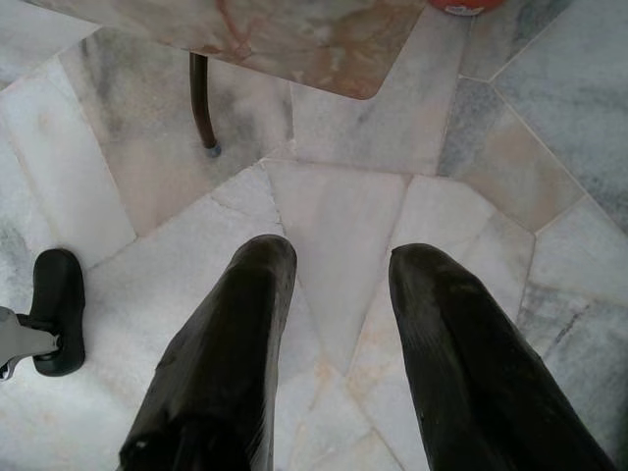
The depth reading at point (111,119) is 63.1 cm.
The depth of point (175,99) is 63.5 cm.
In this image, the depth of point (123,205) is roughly 63.3 cm.
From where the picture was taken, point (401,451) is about 66.0 cm away.
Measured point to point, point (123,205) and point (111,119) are 14.0 cm apart.
